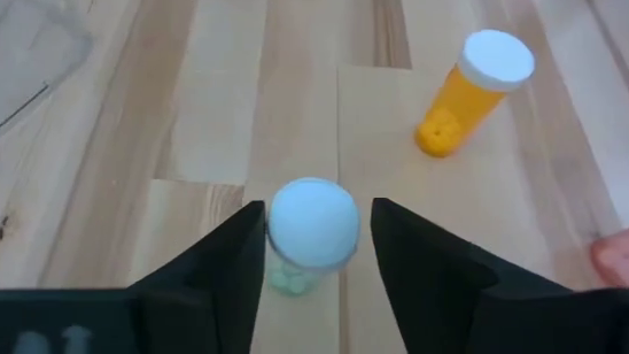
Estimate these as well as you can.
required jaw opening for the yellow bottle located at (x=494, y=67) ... 1 in
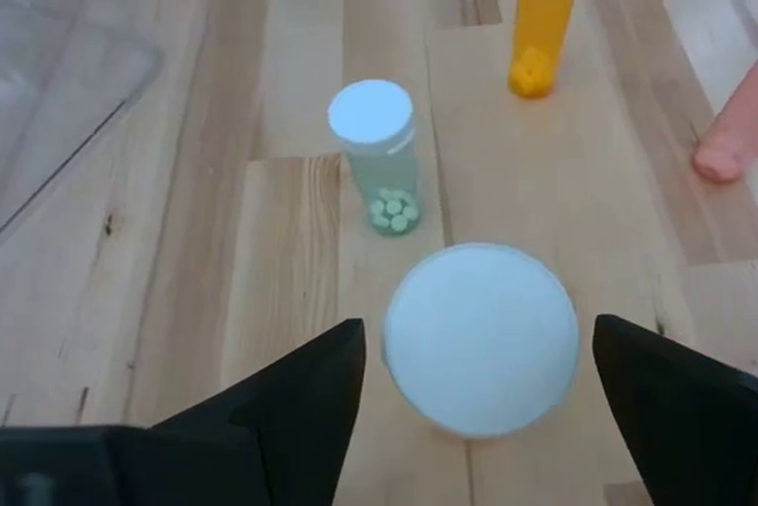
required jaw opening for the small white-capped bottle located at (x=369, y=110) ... 1 in
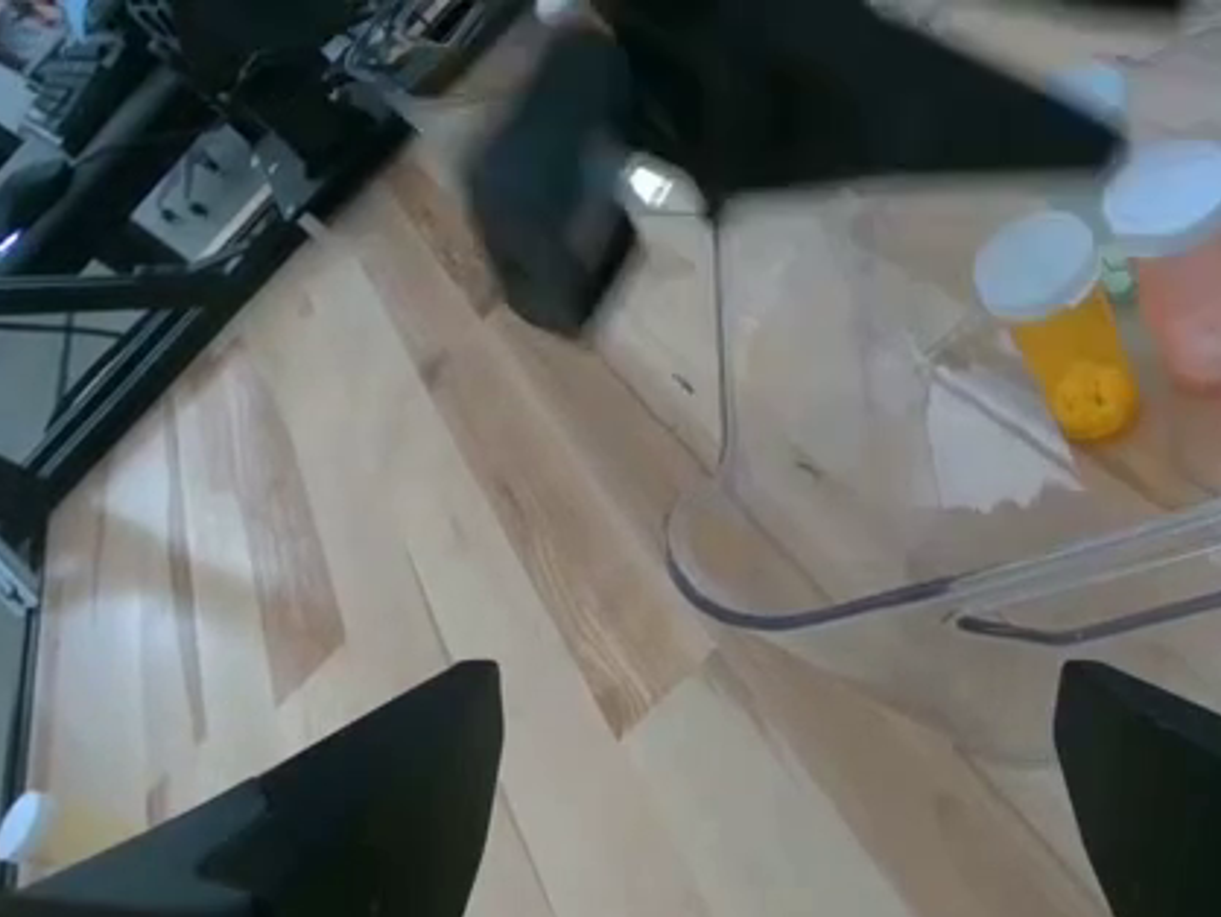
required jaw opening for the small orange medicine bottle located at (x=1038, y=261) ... 1 in
